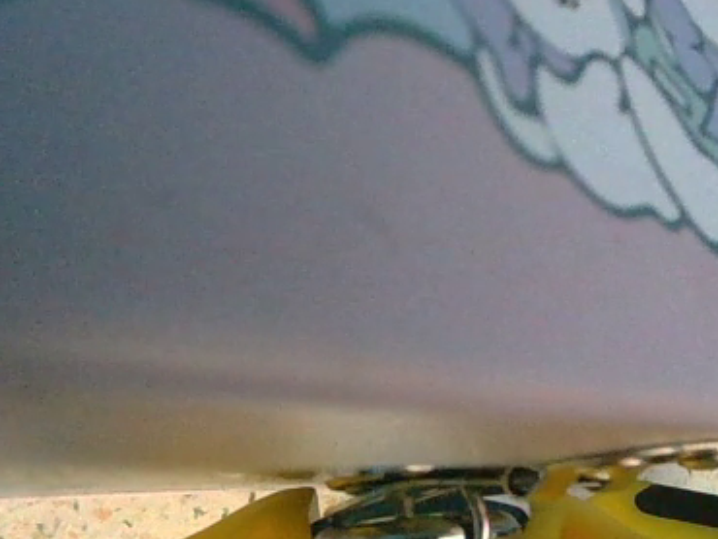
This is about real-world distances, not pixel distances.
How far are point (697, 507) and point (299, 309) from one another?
114 mm

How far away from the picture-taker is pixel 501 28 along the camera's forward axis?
0.174ft

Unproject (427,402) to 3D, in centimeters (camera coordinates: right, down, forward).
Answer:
(0.4, 0.8, 4.4)

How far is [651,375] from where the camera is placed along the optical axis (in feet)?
0.183

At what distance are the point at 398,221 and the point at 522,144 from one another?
0.045 ft

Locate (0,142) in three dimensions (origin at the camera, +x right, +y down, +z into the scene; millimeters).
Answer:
(-15, -5, 31)

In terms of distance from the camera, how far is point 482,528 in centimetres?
7.7

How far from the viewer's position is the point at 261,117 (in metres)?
0.039

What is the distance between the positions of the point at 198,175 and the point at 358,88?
0.039 ft

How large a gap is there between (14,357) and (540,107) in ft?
0.125

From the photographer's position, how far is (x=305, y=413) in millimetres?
42

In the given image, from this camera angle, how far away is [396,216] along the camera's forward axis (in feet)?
0.141

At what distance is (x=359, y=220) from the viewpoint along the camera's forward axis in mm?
41

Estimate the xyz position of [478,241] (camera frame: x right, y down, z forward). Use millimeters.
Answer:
(7, -2, 47)

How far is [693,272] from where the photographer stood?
63mm

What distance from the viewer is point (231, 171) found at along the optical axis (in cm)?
3.7
